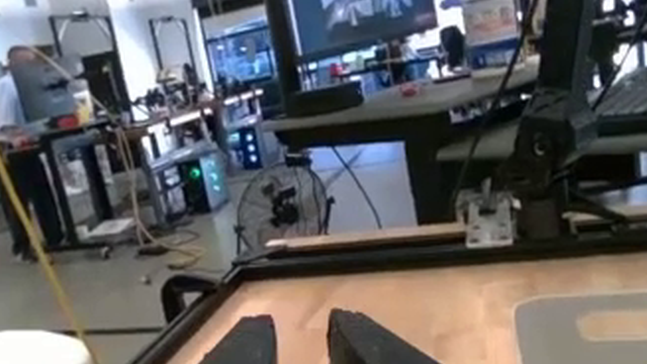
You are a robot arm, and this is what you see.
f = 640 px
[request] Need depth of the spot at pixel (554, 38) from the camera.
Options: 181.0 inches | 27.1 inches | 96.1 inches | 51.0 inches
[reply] 27.1 inches
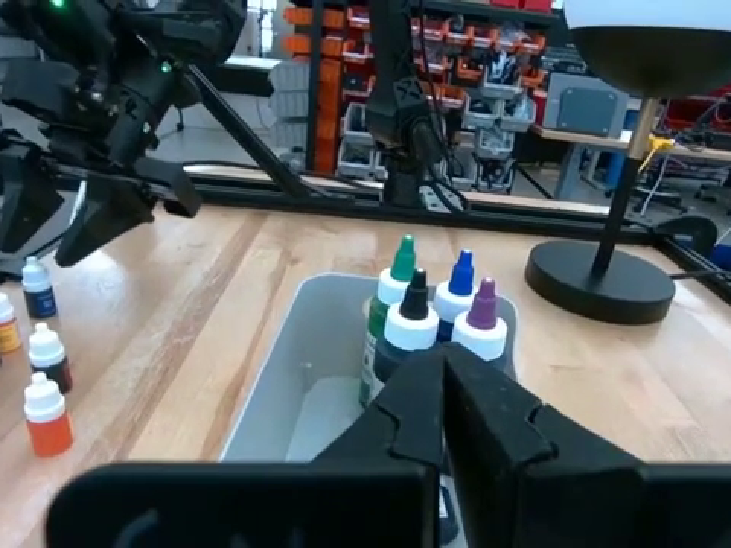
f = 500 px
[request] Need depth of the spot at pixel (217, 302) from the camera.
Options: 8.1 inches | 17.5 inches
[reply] 17.5 inches
